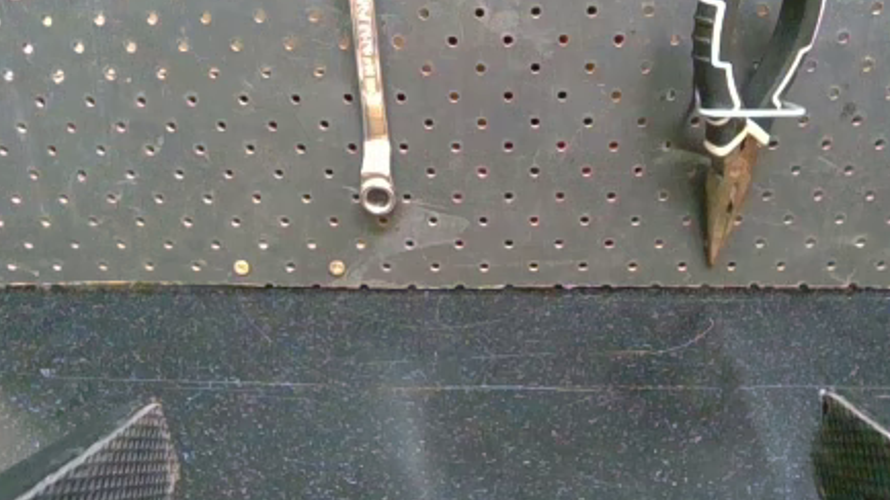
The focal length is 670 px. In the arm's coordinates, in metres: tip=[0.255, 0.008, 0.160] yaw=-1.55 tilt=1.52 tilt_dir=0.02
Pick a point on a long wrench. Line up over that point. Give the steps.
Long wrench: pixel (363, 27)
Going straight down, the gripper lands: below the image
Gap right in the image ≈ -0.067 m
Gap up in the image ≈ 0.236 m
Image right, in the arm's axes = (cos(yaw), sin(yaw)) = (cos(-1.55), sin(-1.55)) = (0.021, -1.000)
Image up, in the arm's axes = (-sin(yaw), cos(yaw)) = (1.000, 0.021)
Move = gap right × image right + gap up × image up = -0.067 × (0.021, -1.000) + 0.236 × (1.000, 0.021) = (0.235, 0.072) m
New position = tip + move = (0.255, 0.008) + (0.235, 0.072) = (0.490, 0.080) m
Distance to move = √(0.235² + 0.072²) = 0.246 m
Lined up before the move (within 0.02 m)? 0.246 ≥ 0.02, so no
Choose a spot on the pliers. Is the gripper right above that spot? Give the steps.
Pliers: pixel (747, 68)
Going straight down, the gripper lands: below the image
Gap right in the image ≈ 0.113 m
Gap up in the image ≈ 0.245 m
Image right, in the arm's axes = (cos(yaw), sin(yaw)) = (cos(-1.55), sin(-1.55)) = (0.021, -1.000)
Image up, in the arm's axes = (-sin(yaw), cos(yaw)) = (1.000, 0.021)
Move = gap right × image right + gap up × image up = 0.113 × (0.021, -1.000) + 0.245 × (1.000, 0.021) = (0.247, -0.108) m
New position = tip + move = (0.255, 0.008) + (0.247, -0.108) = (0.502, -0.100) m
Distance to move = √(0.247² + (-0.108)²) = 0.270 m
Lined up (within 0.02 m)? 0.270 ≥ 0.02, so no
